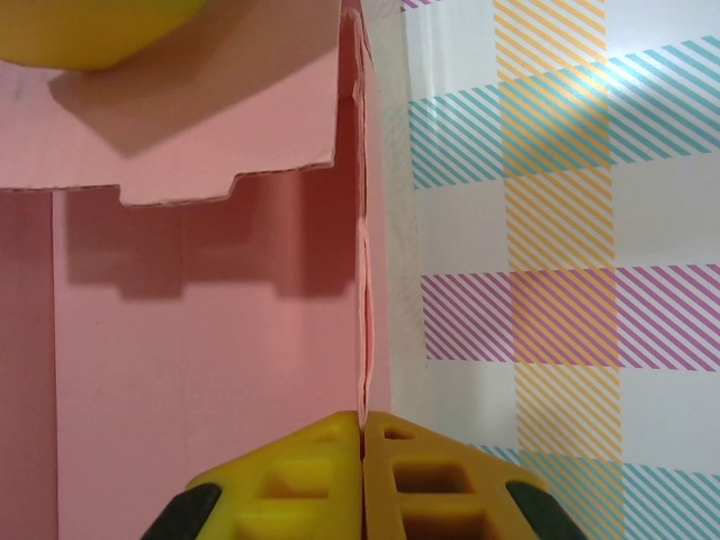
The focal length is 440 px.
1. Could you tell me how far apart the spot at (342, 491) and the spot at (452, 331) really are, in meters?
0.389m.
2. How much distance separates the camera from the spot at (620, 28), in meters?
0.350m.
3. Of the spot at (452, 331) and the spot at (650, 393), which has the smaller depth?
The spot at (650, 393).
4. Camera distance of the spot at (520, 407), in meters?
0.415m.
